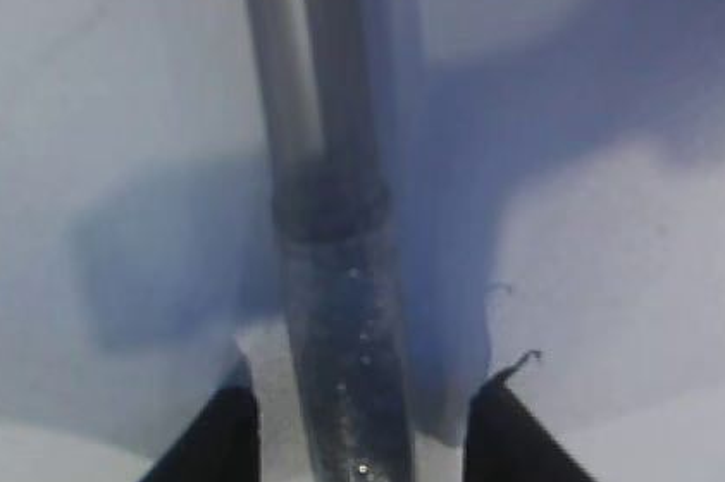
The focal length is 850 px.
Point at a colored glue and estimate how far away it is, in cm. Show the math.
Position in the image: (343, 408)
Edge pixels: (284, 303), (396, 289)
Size in pixels = √((396 − 284)² + (303 − 289)²) = 113 px
True size ≈ 1.4 cm
Distance from the camera = focal length × true size / size in pixels = 850 × 1.4 / 113 = 10.5 cm
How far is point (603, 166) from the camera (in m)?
0.109
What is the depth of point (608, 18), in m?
0.100
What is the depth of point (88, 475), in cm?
11.8
